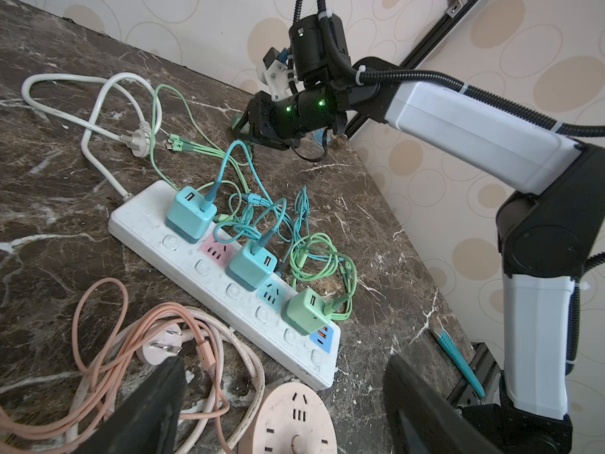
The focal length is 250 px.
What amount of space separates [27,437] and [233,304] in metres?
0.165

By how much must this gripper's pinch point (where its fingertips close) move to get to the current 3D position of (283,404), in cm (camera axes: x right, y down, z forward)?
(-1.1, 11.6, 16.0)

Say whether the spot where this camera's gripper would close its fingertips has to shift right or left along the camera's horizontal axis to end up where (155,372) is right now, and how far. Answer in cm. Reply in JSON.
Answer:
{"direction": "left", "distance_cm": 3.9}

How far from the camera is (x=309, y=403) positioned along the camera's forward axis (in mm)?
272

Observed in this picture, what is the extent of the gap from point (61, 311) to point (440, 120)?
0.417m

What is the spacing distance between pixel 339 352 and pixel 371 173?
0.662 metres

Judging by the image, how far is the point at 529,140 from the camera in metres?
0.276

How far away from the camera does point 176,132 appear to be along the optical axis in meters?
0.389

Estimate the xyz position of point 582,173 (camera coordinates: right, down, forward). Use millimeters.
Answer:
(255, -46, 255)

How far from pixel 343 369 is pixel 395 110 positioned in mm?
326

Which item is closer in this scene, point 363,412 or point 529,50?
point 363,412

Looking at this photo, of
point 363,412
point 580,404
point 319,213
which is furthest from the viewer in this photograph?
point 580,404

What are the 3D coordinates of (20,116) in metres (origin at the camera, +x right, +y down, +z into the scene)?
(-0.308, -0.113, 0.253)

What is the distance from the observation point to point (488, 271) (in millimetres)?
693

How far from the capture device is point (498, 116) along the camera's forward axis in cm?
28.2

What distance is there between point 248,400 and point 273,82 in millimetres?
434

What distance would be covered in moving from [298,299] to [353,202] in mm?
407

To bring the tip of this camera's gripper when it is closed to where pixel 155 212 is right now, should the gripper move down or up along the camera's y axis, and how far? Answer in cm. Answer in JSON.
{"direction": "up", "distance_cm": 6.6}

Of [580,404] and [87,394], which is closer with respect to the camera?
[87,394]

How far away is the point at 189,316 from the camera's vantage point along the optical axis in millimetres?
235

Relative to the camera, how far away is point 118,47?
0.405 metres

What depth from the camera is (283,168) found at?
52.9 centimetres

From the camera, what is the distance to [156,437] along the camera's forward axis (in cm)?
7.4

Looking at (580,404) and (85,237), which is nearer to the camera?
(85,237)

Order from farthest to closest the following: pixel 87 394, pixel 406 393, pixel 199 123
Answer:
pixel 199 123 > pixel 87 394 > pixel 406 393

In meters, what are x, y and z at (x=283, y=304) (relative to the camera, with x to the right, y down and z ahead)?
(-0.026, 0.090, 0.314)

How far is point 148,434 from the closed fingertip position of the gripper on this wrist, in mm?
44
